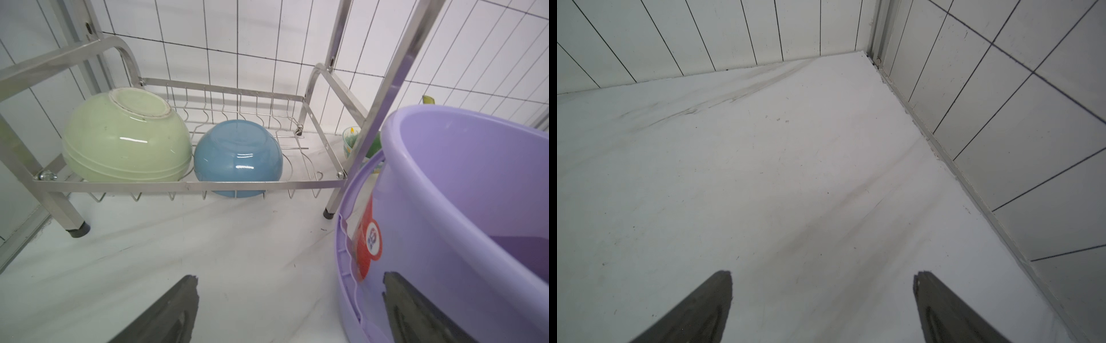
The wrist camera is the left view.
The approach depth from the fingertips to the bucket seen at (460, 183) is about 10 cm.
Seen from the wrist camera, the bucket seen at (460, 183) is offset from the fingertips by 17 cm right.
